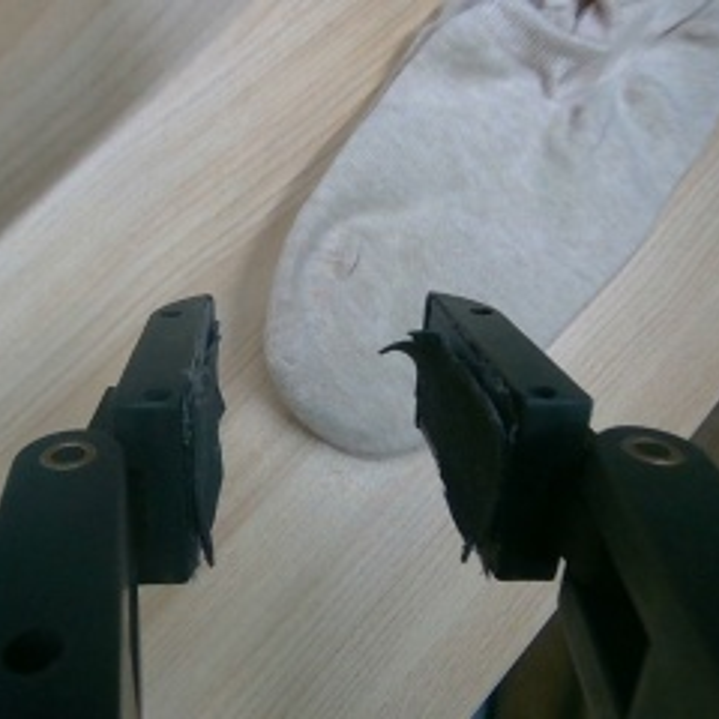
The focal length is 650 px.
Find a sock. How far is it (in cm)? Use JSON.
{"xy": [525, 142], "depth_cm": 18.9}
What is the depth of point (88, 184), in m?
0.16
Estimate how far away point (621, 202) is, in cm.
19.4
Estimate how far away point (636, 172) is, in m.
0.20
